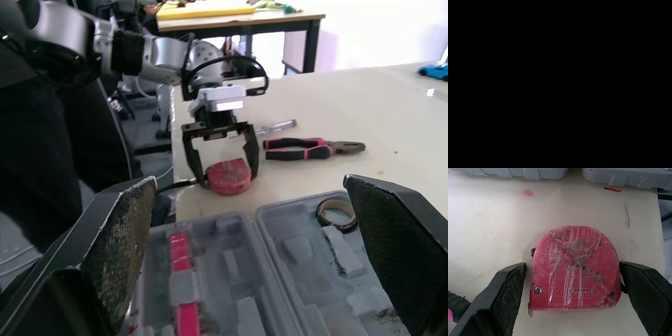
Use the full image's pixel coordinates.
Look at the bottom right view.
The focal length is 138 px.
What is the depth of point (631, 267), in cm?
8.7
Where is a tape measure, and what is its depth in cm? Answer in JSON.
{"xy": [575, 269], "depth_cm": 8.4}
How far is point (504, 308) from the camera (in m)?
0.065
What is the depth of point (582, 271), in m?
0.083
